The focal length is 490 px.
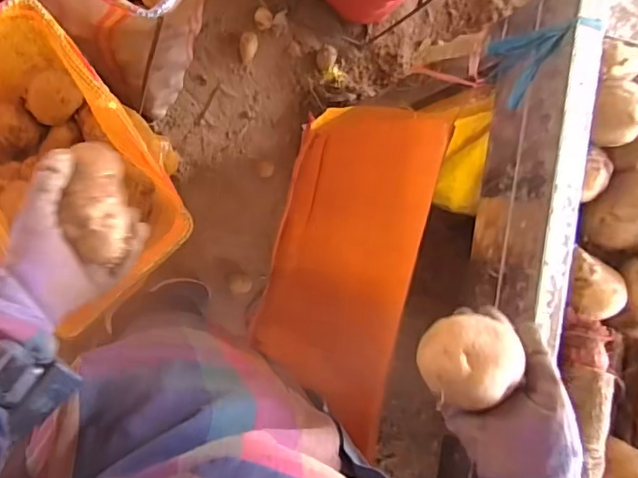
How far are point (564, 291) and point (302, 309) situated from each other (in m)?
0.495

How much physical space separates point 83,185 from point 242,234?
0.792 metres

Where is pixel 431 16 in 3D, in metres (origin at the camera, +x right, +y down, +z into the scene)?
(0.255, -0.537, 1.246)

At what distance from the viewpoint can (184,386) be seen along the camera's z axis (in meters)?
0.385

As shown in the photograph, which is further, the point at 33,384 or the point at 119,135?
the point at 119,135

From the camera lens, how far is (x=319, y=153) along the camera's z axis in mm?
949

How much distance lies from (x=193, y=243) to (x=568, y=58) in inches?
33.12

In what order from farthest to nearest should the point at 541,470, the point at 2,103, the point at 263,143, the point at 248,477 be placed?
the point at 263,143, the point at 2,103, the point at 541,470, the point at 248,477

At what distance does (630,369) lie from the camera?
0.560 metres

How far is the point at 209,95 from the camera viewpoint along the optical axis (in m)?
1.089

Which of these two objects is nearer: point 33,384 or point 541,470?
point 33,384

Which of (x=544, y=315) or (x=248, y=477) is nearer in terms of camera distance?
(x=248, y=477)

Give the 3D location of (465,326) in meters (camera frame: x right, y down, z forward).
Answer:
(0.102, 0.064, 0.394)

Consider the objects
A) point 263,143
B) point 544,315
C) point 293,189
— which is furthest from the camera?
point 263,143

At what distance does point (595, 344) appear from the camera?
47.2 cm

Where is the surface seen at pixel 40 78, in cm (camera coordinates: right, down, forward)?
(-39.8, -22.9, 63.2)

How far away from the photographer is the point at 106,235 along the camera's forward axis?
0.361 m

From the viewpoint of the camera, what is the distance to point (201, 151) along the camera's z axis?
3.605ft

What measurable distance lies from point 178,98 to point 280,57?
255 millimetres

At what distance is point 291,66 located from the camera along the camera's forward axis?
3.731 ft

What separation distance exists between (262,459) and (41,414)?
182 millimetres

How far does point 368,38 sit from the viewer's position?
3.898 feet

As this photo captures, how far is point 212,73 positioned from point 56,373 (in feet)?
2.926
